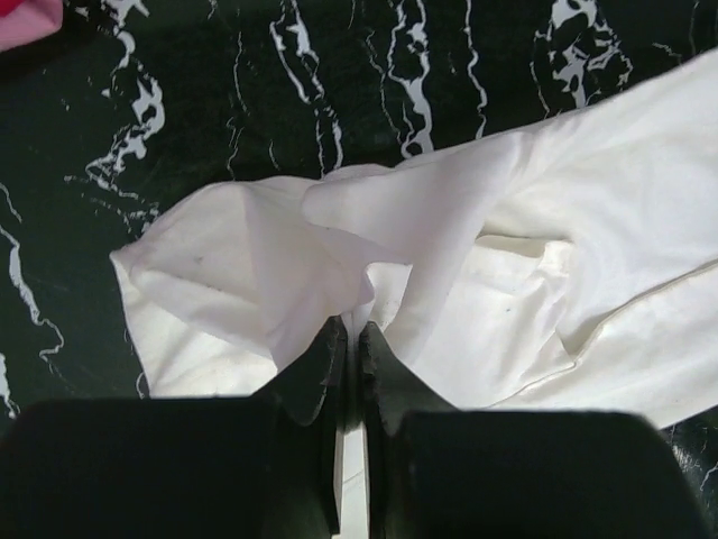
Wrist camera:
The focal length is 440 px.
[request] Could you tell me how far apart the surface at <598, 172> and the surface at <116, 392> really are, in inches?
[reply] 13.6 in.
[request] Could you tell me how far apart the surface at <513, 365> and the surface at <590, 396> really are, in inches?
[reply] 2.8 in.
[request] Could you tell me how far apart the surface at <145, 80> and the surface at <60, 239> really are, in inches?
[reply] 4.1 in.
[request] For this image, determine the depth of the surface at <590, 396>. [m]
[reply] 0.330 m.
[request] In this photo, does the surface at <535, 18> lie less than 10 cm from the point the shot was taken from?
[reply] Nope.
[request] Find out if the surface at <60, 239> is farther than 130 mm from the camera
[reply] Yep.
